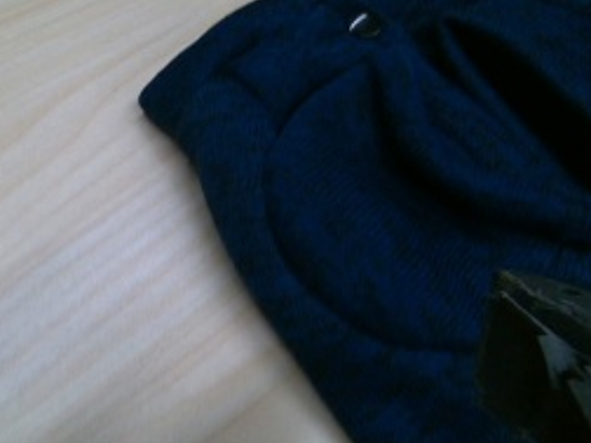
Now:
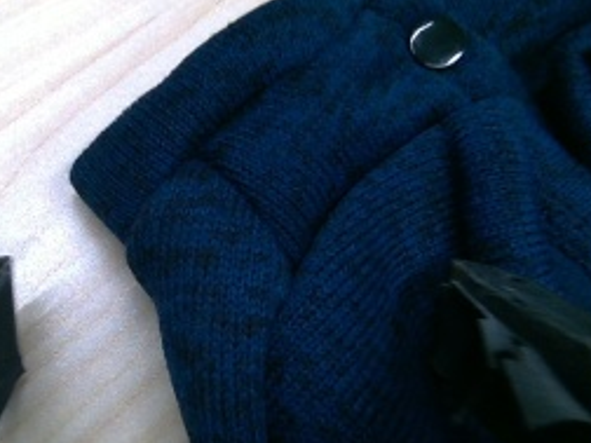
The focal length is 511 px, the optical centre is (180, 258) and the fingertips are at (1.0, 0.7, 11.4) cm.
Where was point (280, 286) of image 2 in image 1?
[271, 132]
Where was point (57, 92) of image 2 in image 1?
[126, 60]
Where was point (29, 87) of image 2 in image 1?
[108, 57]
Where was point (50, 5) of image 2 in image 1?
[119, 13]
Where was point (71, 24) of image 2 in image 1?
[133, 24]
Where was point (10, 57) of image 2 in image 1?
[95, 41]
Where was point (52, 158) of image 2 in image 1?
[124, 95]
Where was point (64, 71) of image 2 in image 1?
[130, 49]
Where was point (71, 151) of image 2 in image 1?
[137, 89]
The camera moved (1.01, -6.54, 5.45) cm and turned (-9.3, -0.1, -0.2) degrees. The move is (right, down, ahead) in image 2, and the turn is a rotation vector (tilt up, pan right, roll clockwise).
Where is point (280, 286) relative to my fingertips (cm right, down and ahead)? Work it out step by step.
Same point in image 1: (271, 132)
Lens distortion: small
With the camera's turn undone = (271, 132) rotated by (9.3, 0.1, 0.2) degrees = (278, 40)
Disparity in y = 40 - 286 = -246 px
Pixels from centre = 40 - 258 = -218 px
Depth = (focal length * move down - pixels from centre * move ahead) / disparity = (511 * (-6.54) - (-218) * 5.45) / (-246) = (-3341.94 - (-1188.1)) / (-246) = -2153.84 / (-246) = 8.8 cm
Right of the camera = (x - centre x) * depth / focal length = (280 - 180) * 8.8 / 511 = 1.7 cm
Down from the camera = (y - centre y) * depth / focal length = (286 - 258) * 8.8 / 511 = 0.5 cm
Offset = (right, down, depth) - fingertips = (1.7, 0.5, 8.8) - (1.0, 0.7, 11.4) = (0.7, -0.2, -2.6) cm
Would the fingertips close on that exact spot? maybe
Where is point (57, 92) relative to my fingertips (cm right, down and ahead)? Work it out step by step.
Same point in image 1: (126, 60)
Lens distortion: small
With the camera's turn undone = (126, 60) rotated by (9.3, 0.1, 0.2) degrees = (123, -43)
Disparity in y = -43 - 92 = -135 px
Pixels from centre = -43 - 258 = -301 px
Depth = (focal length * move down - pixels from centre * move ahead) / disparity = (511 * (-6.54) - (-301) * 5.45) / (-135) = (-3341.94 - (-1640.45)) / (-135) = -1701.49 / (-135) = 12.6 cm
Right of the camera = (x - centre x) * depth / focal length = (57 - 180) * 12.6 / 511 = -3.0 cm
Down from the camera = (y - centre y) * depth / focal length = (92 - 258) * 12.6 / 511 = -4.1 cm
Offset = (right, down, depth) - fingertips = (-3.0, -4.1, 12.6) - (1.0, 0.7, 11.4) = (-4.0, -4.8, 1.2) cm
Would the fingertips close on that exact spot? no
